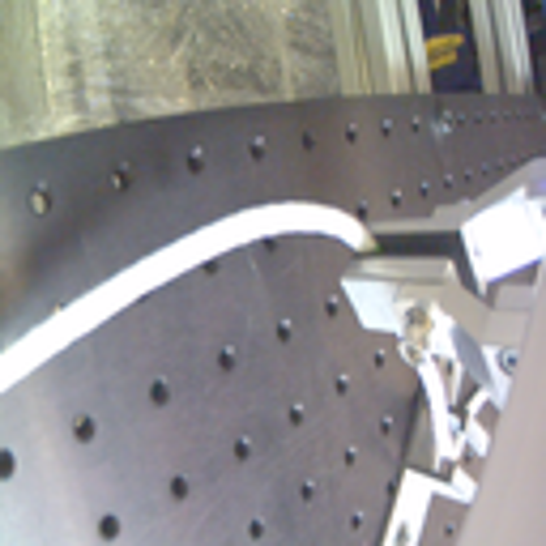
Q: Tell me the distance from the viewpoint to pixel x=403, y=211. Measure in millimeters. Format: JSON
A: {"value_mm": 202}
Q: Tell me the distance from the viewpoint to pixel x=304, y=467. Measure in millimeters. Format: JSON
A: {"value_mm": 164}
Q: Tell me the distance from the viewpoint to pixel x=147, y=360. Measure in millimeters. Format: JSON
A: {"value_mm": 127}
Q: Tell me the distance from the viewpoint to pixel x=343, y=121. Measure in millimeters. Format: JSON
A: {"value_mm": 178}
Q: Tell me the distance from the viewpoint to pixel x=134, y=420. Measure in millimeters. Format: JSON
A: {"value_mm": 124}
